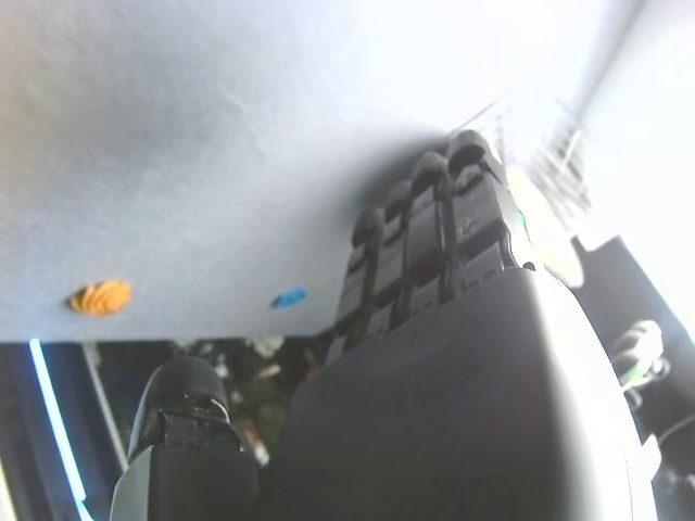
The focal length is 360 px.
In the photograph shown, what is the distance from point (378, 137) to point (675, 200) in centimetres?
38.8

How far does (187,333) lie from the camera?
0.465 meters

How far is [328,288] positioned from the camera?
23.60 inches

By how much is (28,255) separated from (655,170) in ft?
1.967

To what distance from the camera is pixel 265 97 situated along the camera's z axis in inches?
7.84

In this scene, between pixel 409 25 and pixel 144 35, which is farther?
pixel 409 25

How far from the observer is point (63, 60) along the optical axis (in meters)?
0.134

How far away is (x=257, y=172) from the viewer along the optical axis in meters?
0.251

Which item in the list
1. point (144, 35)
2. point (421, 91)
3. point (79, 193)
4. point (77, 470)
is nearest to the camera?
point (144, 35)

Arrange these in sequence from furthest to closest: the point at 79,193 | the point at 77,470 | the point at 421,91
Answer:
the point at 77,470 → the point at 421,91 → the point at 79,193

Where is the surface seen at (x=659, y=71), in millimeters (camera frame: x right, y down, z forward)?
(281, -202, 340)

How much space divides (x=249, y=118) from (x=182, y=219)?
9.6 centimetres

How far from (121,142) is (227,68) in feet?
0.216

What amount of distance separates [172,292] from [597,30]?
462 mm

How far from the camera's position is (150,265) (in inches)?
11.35

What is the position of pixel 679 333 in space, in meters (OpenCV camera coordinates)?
(0.479, 0.088, 0.549)

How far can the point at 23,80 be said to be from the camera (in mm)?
132

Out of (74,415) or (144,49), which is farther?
(74,415)

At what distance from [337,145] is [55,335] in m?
0.292

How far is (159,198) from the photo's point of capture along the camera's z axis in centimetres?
22.6

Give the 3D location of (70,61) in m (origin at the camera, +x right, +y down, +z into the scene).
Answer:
(-0.118, -0.084, 0.135)

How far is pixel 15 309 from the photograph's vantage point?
24.9 cm
